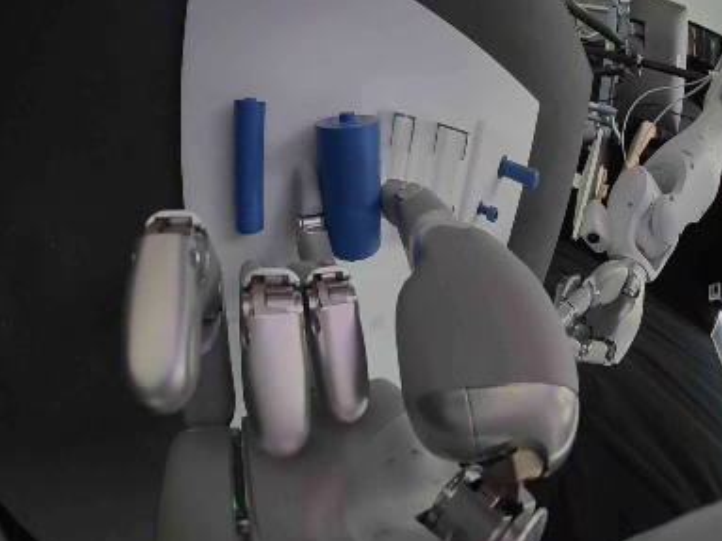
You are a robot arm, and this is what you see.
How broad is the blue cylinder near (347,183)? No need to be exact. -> Around 3 centimetres, I'd say.
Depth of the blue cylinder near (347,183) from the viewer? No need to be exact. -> Maybe 12 centimetres.
